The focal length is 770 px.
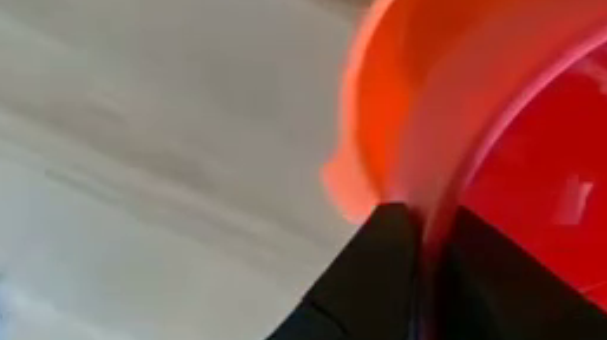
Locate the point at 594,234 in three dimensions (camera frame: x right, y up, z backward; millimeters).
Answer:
(56, -13, -146)

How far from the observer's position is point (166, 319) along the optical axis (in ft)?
0.875

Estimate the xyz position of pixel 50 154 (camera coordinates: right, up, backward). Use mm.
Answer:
(-79, 5, -248)

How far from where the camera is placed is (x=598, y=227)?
5.76 inches

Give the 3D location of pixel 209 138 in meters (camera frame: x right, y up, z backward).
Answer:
(-0.028, 0.010, -0.237)

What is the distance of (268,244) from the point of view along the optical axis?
0.249m

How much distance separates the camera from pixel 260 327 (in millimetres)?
262

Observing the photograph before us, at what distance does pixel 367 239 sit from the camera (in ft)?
0.304

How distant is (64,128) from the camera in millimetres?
243

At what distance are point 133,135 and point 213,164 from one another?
2.6 centimetres

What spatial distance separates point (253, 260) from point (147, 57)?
73mm

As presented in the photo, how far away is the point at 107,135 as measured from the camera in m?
0.242

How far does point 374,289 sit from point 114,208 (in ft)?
0.612

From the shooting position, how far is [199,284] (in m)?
0.259

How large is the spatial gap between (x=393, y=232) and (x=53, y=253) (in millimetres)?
193

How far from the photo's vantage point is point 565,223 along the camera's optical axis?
0.145m

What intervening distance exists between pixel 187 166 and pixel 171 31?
43 millimetres
